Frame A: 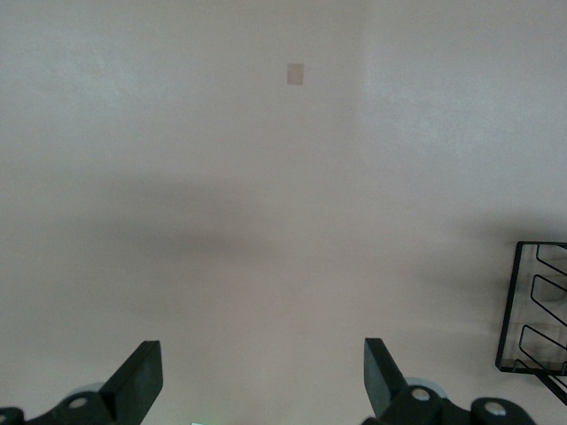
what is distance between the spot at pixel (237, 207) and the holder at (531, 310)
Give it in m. 0.505
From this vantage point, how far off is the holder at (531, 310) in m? 0.555
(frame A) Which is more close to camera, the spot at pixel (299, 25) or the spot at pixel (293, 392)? spot at pixel (299, 25)
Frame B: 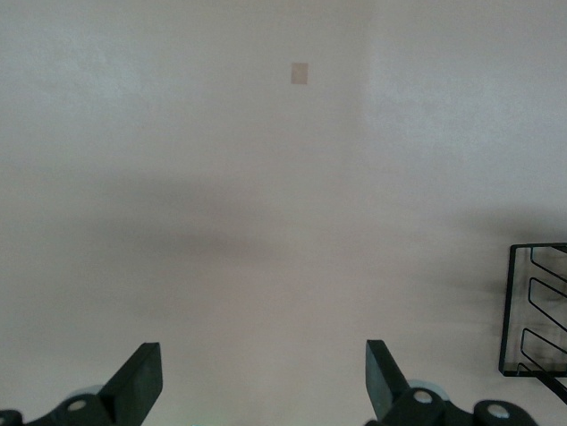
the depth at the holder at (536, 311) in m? 0.550
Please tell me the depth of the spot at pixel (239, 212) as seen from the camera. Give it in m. 0.550
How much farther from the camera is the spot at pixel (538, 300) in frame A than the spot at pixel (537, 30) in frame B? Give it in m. 0.080
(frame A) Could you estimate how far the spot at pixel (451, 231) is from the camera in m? 0.536
